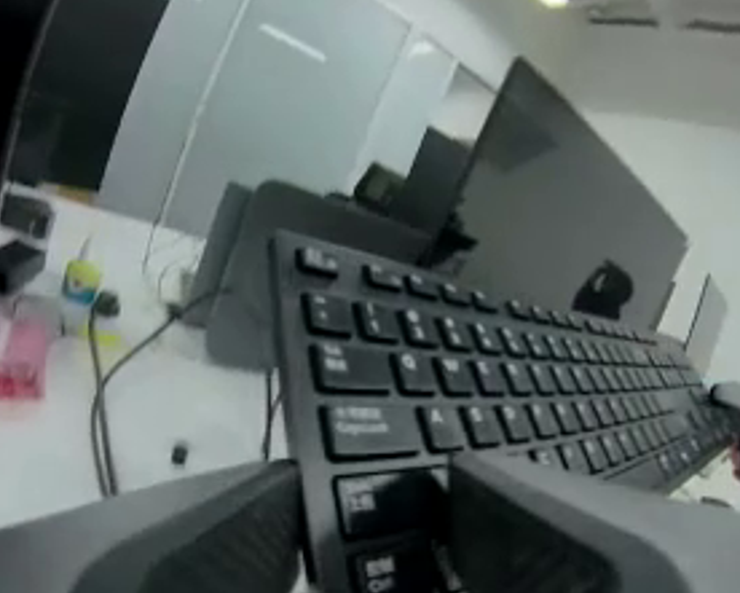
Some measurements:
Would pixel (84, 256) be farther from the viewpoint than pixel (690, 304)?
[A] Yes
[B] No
[B] No
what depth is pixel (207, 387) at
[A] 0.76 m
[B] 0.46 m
[B] 0.46 m
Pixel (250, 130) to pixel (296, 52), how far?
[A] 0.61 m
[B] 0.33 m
[A] 0.61 m
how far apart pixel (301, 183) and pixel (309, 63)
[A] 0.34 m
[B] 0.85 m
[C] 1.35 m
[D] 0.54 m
[B] 0.85 m
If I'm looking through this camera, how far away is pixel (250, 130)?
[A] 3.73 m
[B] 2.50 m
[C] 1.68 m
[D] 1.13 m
[B] 2.50 m
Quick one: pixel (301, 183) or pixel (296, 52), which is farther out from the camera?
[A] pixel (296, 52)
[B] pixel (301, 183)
[B] pixel (301, 183)
